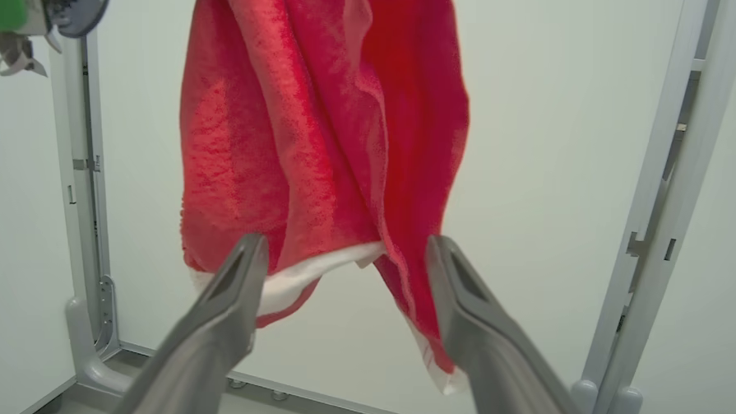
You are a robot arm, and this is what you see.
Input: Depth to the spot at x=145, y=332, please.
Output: Around 85.9 cm
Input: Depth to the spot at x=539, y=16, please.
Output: Around 60.6 cm
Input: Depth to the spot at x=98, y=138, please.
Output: Around 76.4 cm
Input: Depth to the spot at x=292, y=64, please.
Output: Around 14.7 cm
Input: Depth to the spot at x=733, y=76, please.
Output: Around 58.3 cm
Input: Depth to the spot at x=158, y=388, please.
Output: Around 6.3 cm
